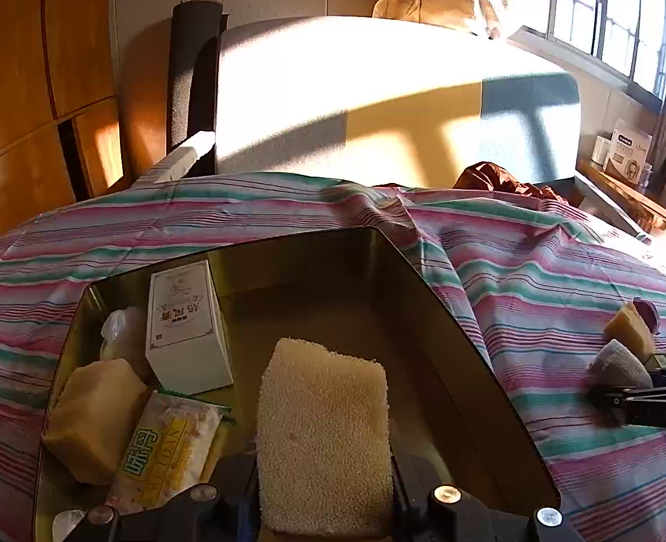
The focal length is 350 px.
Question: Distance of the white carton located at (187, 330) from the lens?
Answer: 21.4 cm.

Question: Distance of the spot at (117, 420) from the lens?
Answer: 17.4 cm.

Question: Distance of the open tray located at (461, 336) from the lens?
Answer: 21.6 cm.

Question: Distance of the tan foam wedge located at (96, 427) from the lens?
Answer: 15.4 cm.

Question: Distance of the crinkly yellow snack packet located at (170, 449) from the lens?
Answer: 16.8 cm.

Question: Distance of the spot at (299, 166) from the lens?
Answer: 97.2 cm.

